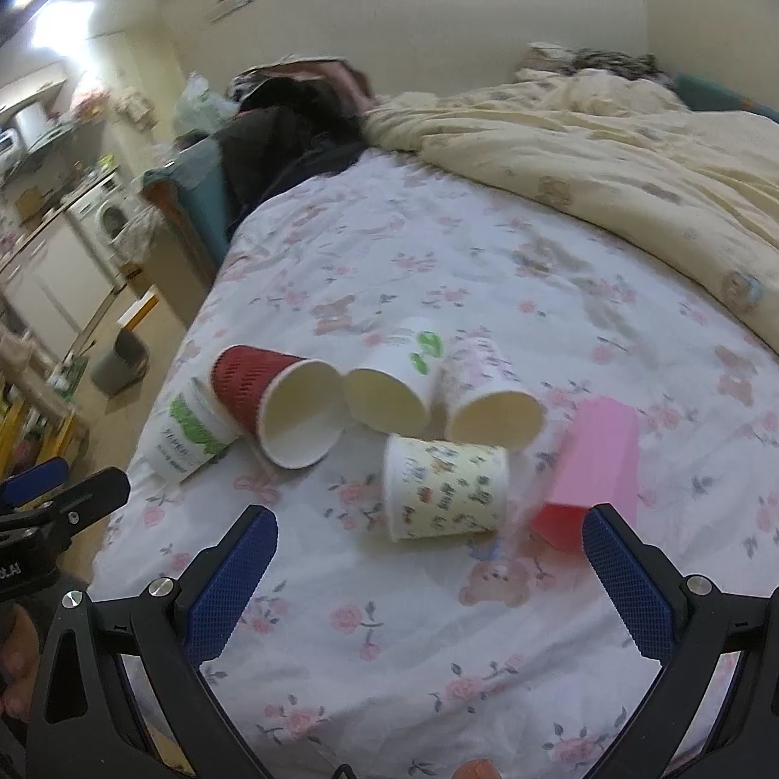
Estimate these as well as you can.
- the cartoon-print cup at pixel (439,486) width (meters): 0.07
